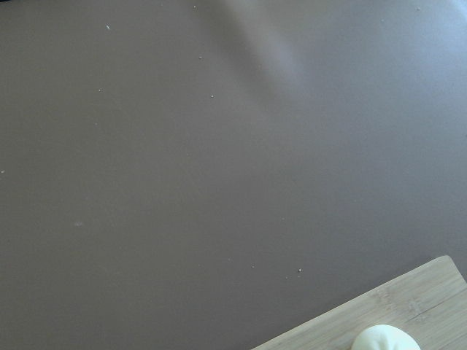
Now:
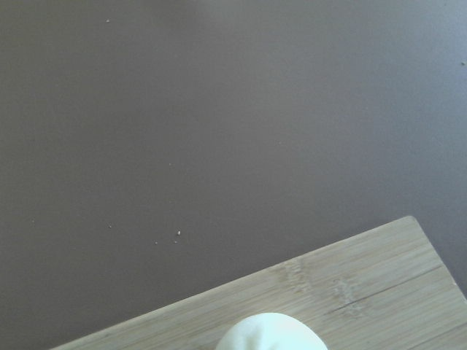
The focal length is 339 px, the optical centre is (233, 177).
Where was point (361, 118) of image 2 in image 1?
[405, 181]
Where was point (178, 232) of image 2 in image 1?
[299, 270]
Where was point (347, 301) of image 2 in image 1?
[417, 313]
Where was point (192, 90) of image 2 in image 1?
[287, 158]
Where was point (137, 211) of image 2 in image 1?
[269, 255]
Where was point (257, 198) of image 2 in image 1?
[347, 243]
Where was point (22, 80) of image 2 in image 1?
[158, 150]
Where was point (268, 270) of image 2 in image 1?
[368, 295]
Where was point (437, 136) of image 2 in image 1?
[453, 194]
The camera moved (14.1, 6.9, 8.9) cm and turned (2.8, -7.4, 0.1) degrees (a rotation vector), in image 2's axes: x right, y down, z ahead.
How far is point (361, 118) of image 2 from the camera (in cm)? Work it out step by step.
Same point in image 1: (405, 181)
Lens distortion: small
With the camera's turn undone = (405, 181) rotated by (-2.8, 7.4, -0.1) degrees = (465, 198)
Parallax in x = 465 - 361 = 104 px
Pixels from centre = 465 - 233 = 232 px
Depth = (focal length * move right - pixels from centre * move ahead) / parallax = (339 * 14.1 - 232 * 8.9) / 104 = (4779.9 - 2064.8) / 104 = 2715.1 / 104 = 26.1 cm
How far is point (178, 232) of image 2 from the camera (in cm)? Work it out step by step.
Same point in image 1: (299, 270)
Lens distortion: small
With the camera's turn undone = (299, 270) rotated by (-2.8, 7.4, -0.1) degrees = (347, 292)
Parallax in x = 347 - 178 = 169 px
Pixels from centre = 347 - 233 = 114 px
Depth = (focal length * move right - pixels from centre * move ahead) / parallax = (339 * 14.1 - 114 * 8.9) / 169 = (4779.9 - 1014.6) / 169 = 3765.3 / 169 = 22.3 cm
